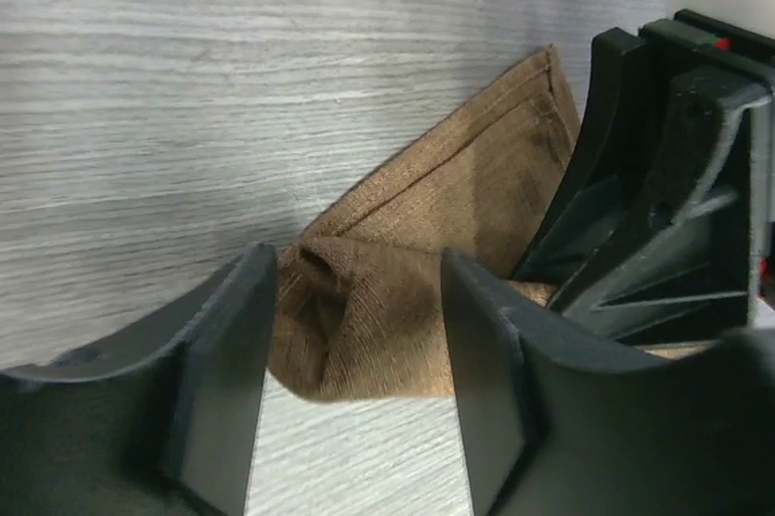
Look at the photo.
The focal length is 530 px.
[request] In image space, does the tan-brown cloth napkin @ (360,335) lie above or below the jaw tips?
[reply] below
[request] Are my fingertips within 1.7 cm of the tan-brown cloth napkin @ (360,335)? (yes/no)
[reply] no
